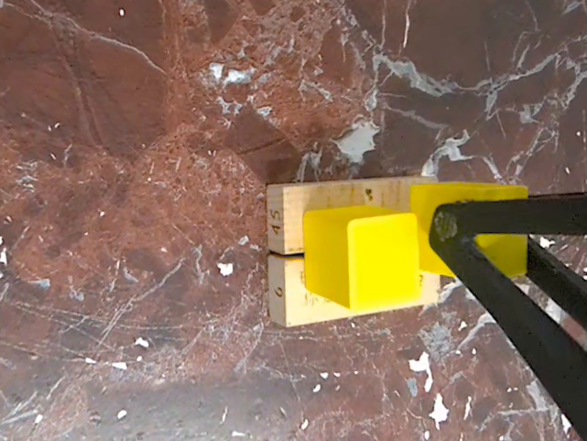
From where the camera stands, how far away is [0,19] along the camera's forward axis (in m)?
0.195

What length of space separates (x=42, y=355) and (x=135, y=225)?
0.055 metres

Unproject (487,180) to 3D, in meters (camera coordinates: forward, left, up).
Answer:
(0.314, -0.088, 0.019)

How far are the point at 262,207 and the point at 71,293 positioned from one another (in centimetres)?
8.2

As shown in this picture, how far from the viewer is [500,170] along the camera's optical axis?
317mm

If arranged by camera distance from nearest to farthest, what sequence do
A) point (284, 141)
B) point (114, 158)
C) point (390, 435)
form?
point (114, 158), point (284, 141), point (390, 435)

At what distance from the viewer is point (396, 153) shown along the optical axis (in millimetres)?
285

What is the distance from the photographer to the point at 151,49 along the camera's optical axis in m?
0.224

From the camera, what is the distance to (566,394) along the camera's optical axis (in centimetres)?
19.2

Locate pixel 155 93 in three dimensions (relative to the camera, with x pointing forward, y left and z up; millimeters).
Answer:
(227, 54, 45)

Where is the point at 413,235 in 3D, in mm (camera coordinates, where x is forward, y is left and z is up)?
(236, -40, -4)

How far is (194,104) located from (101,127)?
0.038m

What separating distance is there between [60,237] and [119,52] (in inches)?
2.64

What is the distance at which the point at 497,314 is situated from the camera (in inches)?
8.48

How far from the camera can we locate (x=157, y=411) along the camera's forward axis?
0.239 meters

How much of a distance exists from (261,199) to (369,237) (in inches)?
1.96

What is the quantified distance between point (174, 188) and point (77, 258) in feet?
0.145

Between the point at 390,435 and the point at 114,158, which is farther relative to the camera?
the point at 390,435

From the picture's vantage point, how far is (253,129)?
0.249 metres

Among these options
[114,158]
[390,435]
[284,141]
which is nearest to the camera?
[114,158]

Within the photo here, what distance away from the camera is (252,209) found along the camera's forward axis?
252mm
